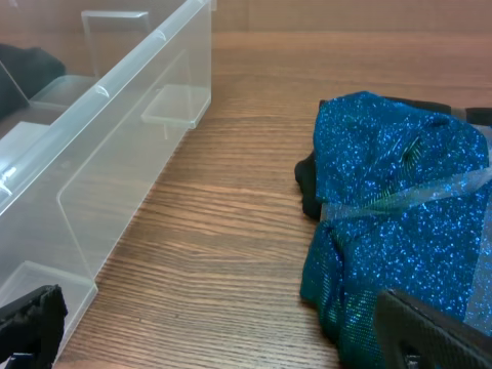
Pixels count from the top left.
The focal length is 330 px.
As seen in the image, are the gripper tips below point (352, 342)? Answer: no
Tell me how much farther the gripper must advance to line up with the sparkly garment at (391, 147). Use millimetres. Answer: 129
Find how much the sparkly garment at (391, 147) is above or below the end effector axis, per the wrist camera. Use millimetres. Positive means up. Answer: 5
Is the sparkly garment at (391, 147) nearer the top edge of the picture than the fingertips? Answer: yes
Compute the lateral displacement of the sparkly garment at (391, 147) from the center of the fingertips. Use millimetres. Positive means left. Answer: -108
